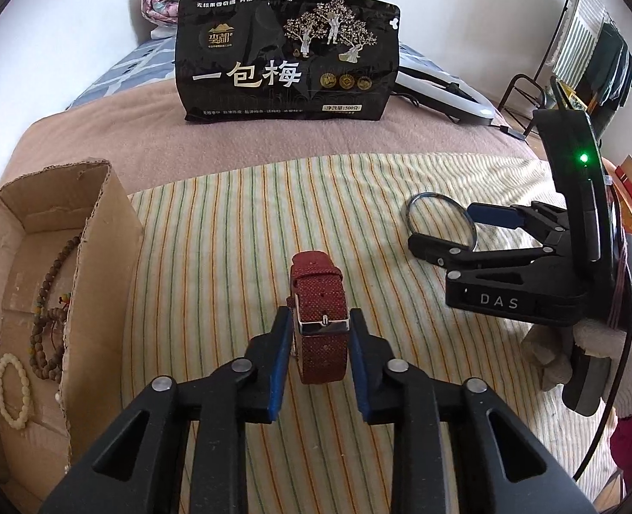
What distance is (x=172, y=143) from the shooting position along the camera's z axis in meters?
0.221

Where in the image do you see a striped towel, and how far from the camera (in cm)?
(230, 218), 17.9 cm

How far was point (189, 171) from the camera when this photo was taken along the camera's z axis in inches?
7.94

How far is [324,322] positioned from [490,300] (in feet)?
0.287

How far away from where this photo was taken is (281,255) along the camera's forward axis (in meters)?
0.169

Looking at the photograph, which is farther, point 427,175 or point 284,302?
point 427,175

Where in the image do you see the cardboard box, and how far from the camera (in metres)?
(102,236), 0.102 metres

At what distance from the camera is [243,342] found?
0.451 feet

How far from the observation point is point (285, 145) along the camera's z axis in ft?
0.762

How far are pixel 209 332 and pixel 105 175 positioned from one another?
116 millimetres

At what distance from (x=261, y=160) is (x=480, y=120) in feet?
1.143

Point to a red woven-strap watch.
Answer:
(321, 317)

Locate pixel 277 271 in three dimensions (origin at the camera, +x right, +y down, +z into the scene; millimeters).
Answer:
(-24, 9, 163)

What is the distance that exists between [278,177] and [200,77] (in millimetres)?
142

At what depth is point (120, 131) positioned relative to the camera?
23.0 centimetres

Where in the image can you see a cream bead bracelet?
(12, 390)

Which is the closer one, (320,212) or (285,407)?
(285,407)

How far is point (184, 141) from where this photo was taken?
223 mm

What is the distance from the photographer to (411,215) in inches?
7.93

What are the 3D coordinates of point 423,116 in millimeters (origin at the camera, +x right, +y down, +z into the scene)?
(152, -197, 311)

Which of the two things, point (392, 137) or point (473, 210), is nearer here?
point (473, 210)
